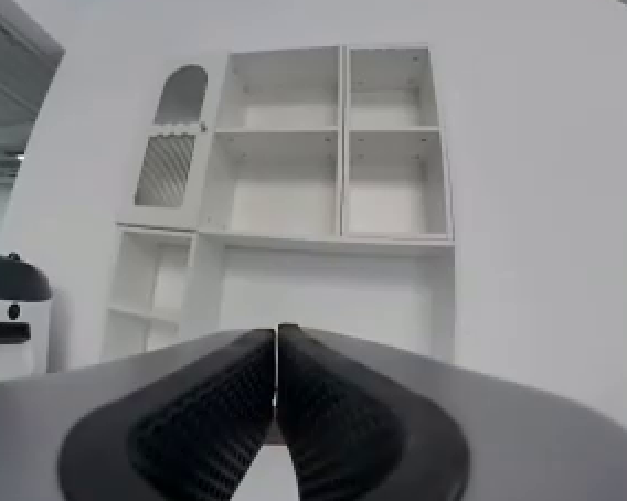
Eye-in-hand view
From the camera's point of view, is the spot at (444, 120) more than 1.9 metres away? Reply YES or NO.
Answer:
NO
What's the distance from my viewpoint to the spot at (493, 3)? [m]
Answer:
Around 1.128 metres
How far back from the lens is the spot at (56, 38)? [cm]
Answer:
Around 134.9 centimetres
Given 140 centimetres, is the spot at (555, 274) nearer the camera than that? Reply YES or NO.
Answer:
YES
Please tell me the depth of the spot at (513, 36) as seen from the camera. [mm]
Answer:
Around 1097 millimetres
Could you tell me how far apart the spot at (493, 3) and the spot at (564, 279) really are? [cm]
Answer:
Around 116.3 centimetres
